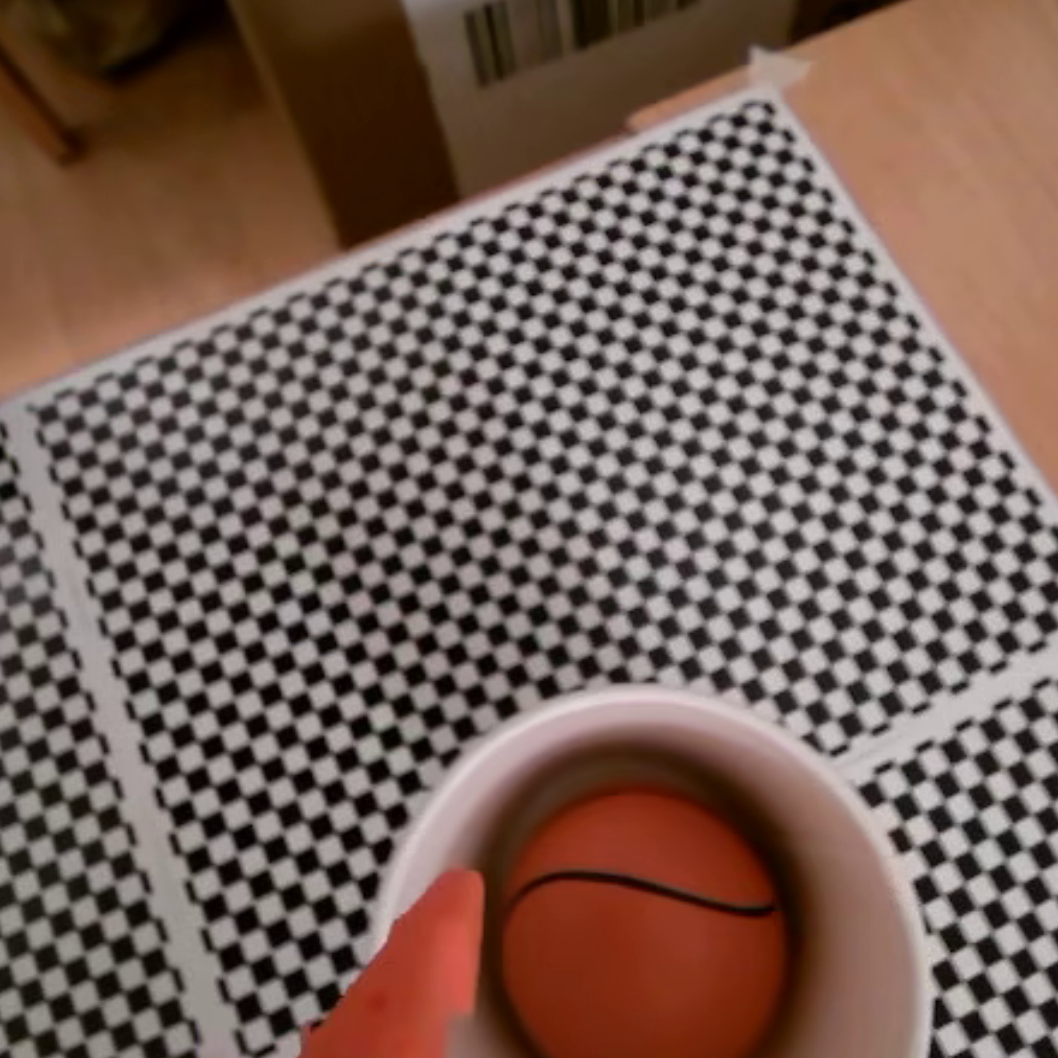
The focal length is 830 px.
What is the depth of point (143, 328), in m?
0.795
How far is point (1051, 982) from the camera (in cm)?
21.8
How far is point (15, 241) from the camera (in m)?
0.821
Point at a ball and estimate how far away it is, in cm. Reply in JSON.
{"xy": [645, 926], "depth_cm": 16.2}
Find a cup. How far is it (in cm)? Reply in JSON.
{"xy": [859, 982], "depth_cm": 14.6}
